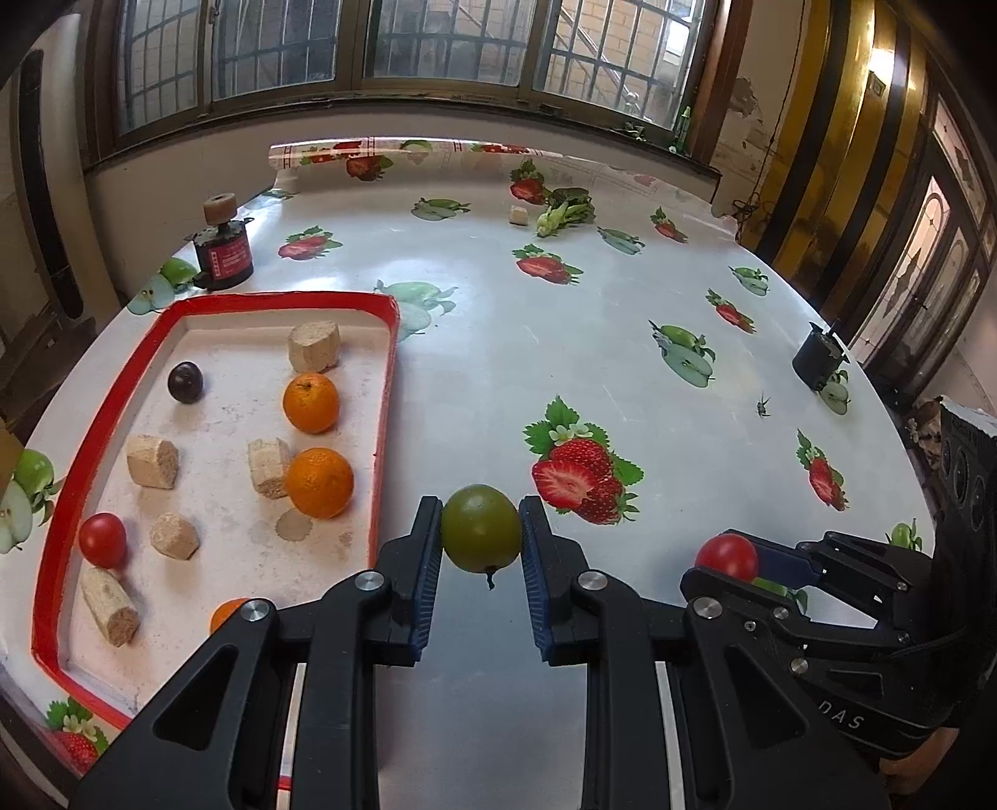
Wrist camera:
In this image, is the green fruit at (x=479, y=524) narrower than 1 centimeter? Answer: nope
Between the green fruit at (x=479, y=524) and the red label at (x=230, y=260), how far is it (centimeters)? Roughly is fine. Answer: Roughly 35 centimeters in a straight line.
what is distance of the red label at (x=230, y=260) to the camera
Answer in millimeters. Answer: The red label at (x=230, y=260) sits about 297 millimeters away.
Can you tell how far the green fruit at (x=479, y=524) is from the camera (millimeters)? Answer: 108 millimeters or so.
